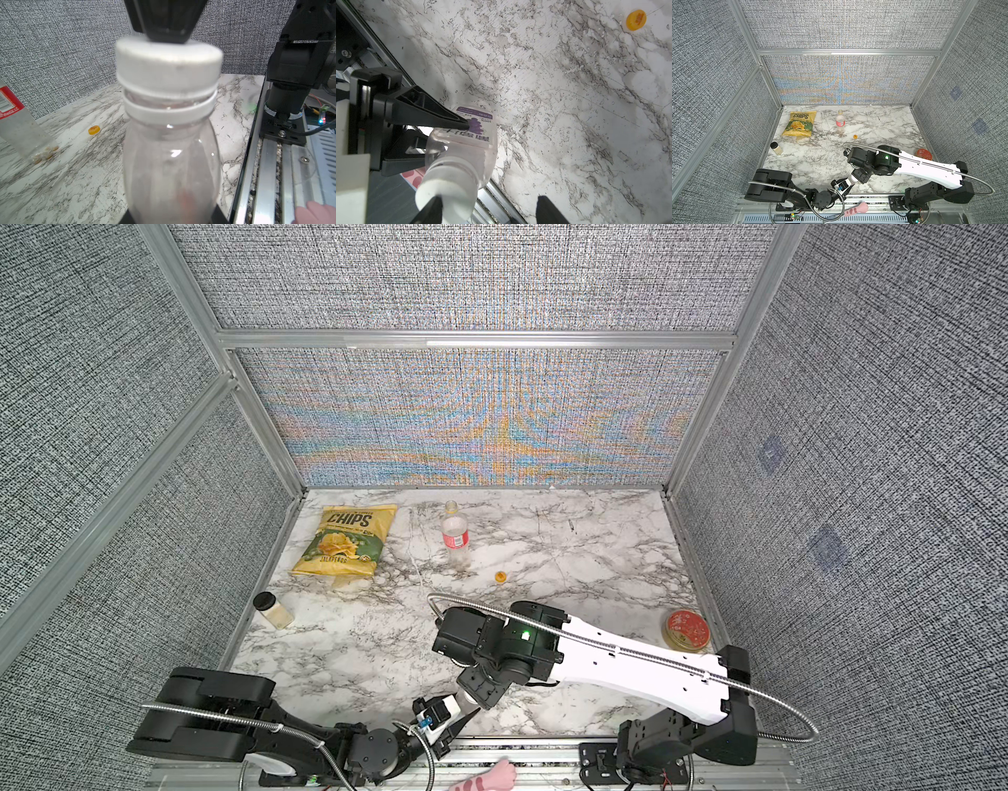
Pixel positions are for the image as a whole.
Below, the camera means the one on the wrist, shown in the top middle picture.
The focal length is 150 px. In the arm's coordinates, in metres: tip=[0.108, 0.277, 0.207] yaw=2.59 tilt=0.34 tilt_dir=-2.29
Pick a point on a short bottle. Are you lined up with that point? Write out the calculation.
Short bottle: pixel (465, 143)
Spot straight below the gripper: (489, 173)
Offset right in the image ≈ -0.023 m
Offset up in the image ≈ 0.022 m
Image right, in the arm's axes = (cos(yaw), sin(yaw)) = (cos(2.59), sin(2.59)) = (-0.852, 0.524)
Image up, in the arm's axes = (-sin(yaw), cos(yaw)) = (-0.524, -0.852)
Move = offset right × image right + offset up × image up = -0.023 × (-0.852, 0.524) + 0.022 × (-0.524, -0.852) = (0.008, -0.031) m
Goal = tip + move = (0.108, 0.277) + (0.008, -0.031) = (0.116, 0.246) m
Distance to move = √(0.008² + (-0.031)²) = 0.032 m
Lined up (within 0.02 m)? 0.032 ≥ 0.02, so no
